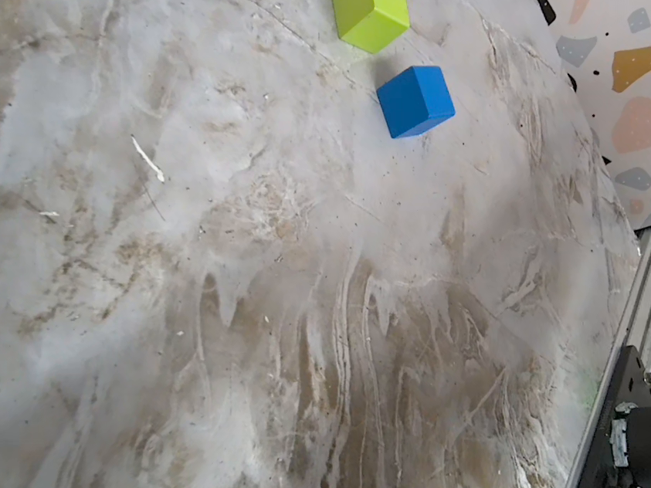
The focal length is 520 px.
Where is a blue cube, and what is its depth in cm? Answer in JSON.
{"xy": [414, 97], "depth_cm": 30.0}
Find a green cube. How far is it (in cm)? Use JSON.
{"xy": [373, 17], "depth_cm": 28.7}
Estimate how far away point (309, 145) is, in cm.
26.7
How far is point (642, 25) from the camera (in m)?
0.56
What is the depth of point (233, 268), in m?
0.22
